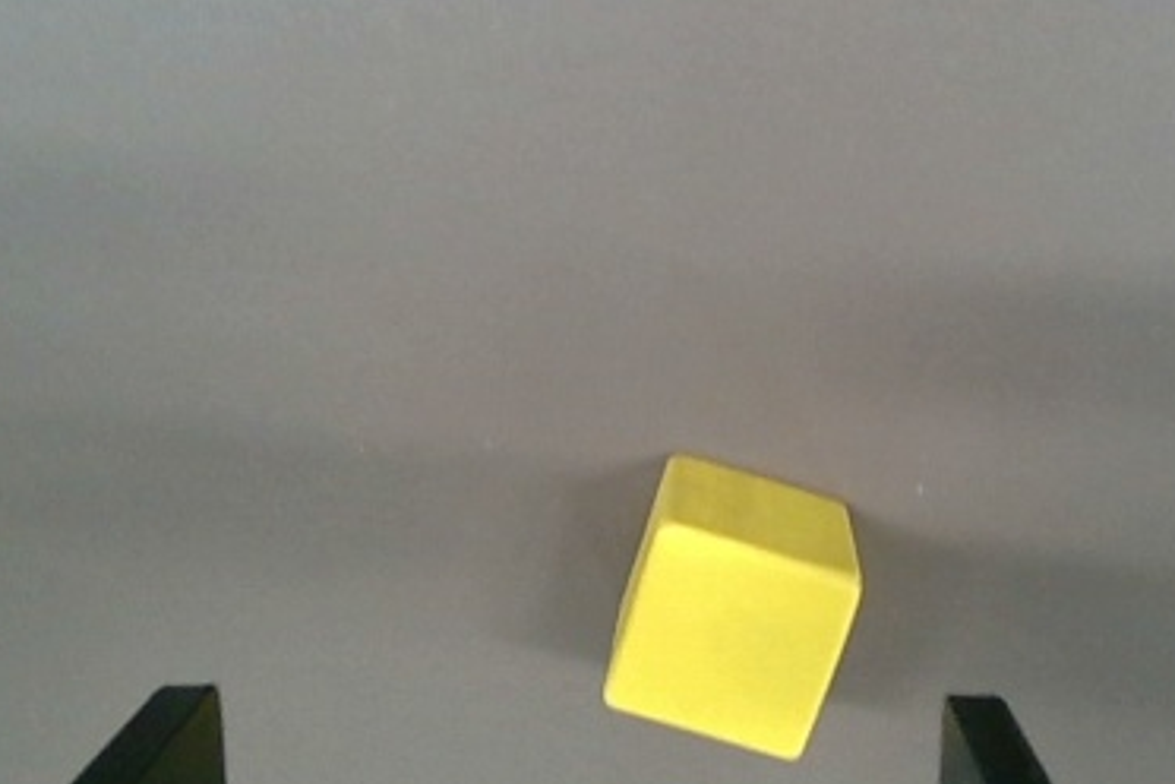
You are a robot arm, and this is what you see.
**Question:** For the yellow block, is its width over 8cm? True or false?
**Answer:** false

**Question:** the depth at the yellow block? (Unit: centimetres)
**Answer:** 28.1

